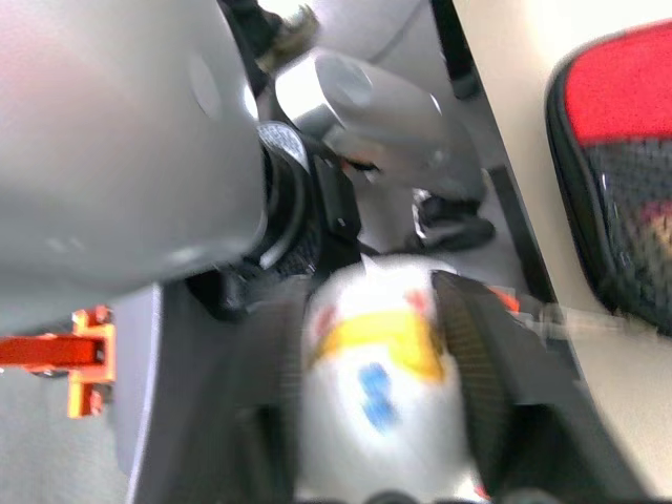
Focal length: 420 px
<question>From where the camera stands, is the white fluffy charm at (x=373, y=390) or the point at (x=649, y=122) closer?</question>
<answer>The white fluffy charm at (x=373, y=390) is nearer the lens.</answer>
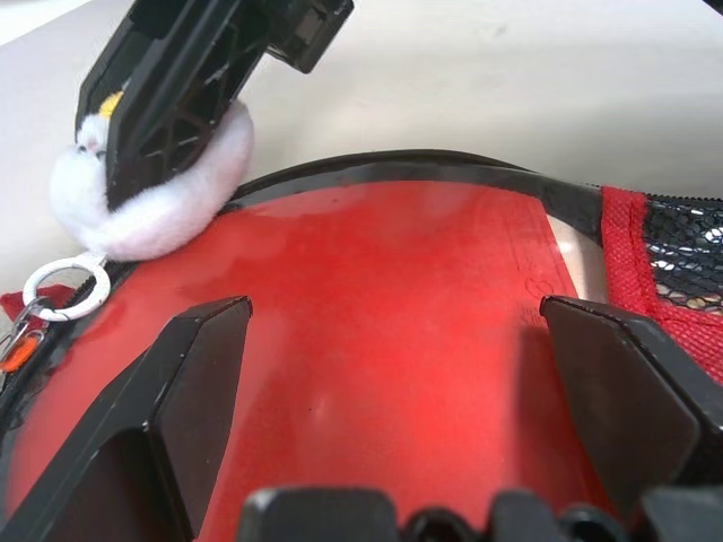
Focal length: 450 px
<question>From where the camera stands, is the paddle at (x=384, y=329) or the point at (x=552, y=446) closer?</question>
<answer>The point at (x=552, y=446) is nearer the lens.</answer>
